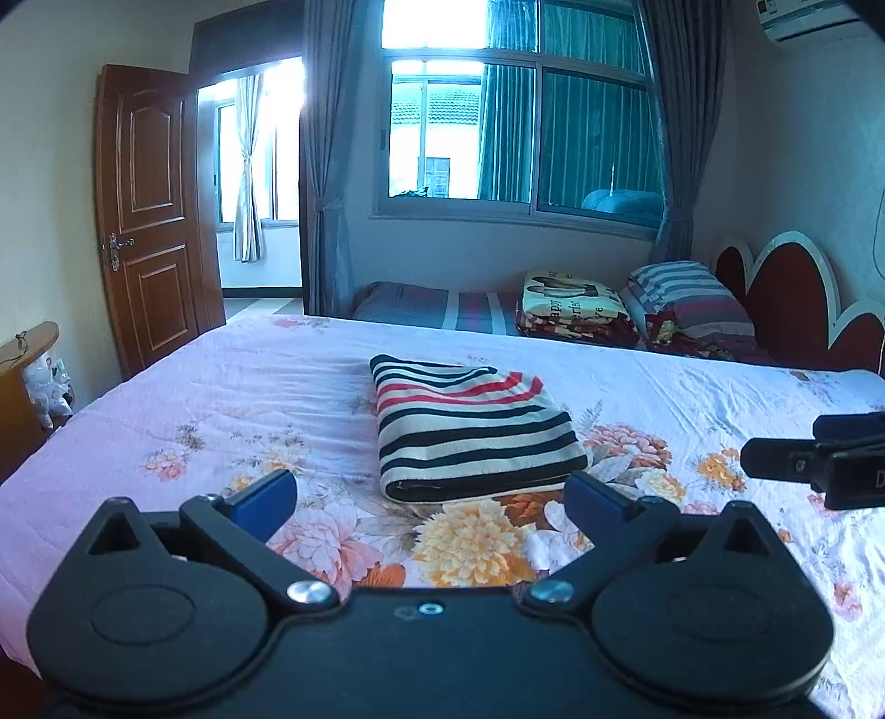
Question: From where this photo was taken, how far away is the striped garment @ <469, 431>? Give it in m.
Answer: It's 0.440 m away.

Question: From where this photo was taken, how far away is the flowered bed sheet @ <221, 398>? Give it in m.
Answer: It's 0.577 m away.

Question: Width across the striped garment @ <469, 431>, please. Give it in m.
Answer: My estimate is 0.223 m.

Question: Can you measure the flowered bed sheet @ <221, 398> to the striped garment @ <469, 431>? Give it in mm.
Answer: Straight line: 395 mm.

